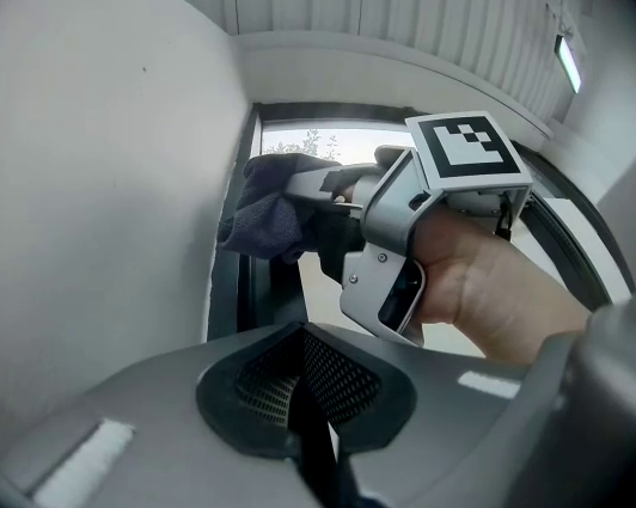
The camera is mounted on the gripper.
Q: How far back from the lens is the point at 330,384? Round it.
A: Looks like 8 cm.
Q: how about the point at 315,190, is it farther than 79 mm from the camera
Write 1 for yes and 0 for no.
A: 1
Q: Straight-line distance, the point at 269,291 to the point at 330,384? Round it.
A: roughly 11 cm
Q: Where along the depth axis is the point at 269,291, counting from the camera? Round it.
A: Depth: 17 cm.
